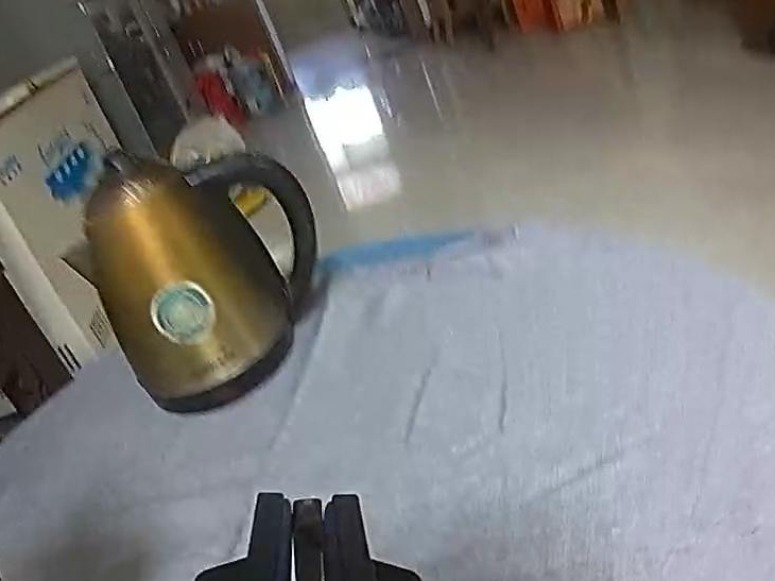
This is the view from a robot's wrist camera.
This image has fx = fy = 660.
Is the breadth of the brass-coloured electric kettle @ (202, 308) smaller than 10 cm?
nope
